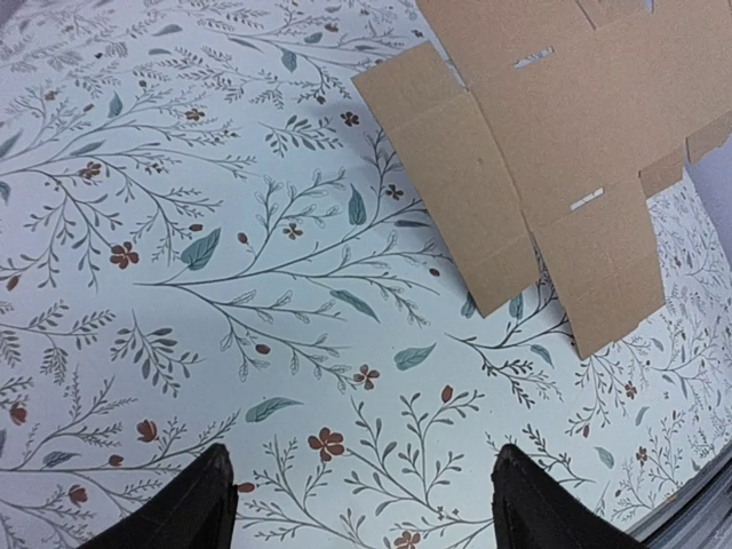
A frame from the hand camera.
Is the paper box at (588, 100) inside 400 mm of the manipulator's finger tips? Answer yes or no.
Yes
Gripper aimed at the floral cloth at (227, 269), within 50 mm? Answer yes or no.
No
Report the distance the floral cloth at (227, 269) lies ahead of the fingertips along the gripper's heading. Use millimetres.
143
